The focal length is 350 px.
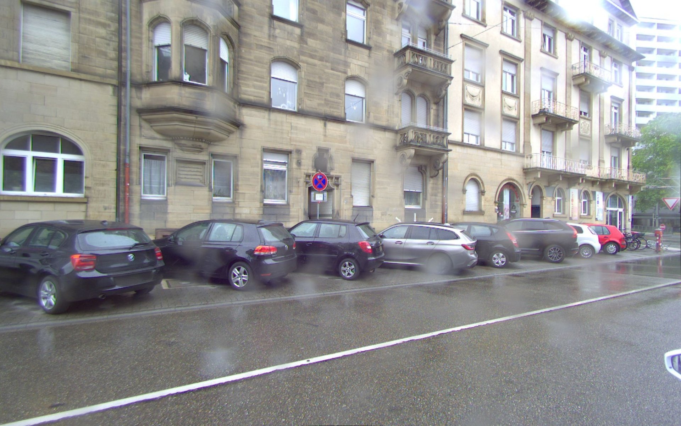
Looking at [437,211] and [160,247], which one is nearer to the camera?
[160,247]

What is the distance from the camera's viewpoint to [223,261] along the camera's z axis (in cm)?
756

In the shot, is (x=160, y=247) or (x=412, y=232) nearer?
(x=160, y=247)

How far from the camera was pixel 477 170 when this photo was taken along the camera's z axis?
67.6 ft

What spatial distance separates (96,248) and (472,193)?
1908cm

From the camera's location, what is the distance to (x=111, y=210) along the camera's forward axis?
37.1 feet

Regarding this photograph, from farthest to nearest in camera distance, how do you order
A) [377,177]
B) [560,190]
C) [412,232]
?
1. [560,190]
2. [377,177]
3. [412,232]

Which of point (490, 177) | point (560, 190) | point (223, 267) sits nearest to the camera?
point (223, 267)

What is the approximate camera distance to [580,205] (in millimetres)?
27784

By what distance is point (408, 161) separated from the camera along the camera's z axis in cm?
1804

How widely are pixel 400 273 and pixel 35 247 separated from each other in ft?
27.4

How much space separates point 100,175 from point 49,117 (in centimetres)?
206

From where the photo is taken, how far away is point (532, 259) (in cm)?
1363

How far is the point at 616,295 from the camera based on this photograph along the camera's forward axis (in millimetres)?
7283

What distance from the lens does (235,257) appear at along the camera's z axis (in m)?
7.83

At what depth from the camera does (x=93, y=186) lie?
36.3 ft

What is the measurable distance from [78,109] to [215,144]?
163 inches

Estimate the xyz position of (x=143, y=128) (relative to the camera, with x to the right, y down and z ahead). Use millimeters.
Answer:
(-6726, -2817, 11795)

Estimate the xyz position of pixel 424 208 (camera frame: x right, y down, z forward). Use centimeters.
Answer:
(428, -38, 1842)

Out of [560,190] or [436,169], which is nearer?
[436,169]

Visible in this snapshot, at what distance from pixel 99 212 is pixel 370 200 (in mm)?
10649

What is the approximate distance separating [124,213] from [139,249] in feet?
20.7

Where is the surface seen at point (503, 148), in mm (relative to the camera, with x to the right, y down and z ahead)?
(9956, -3985, 21694)
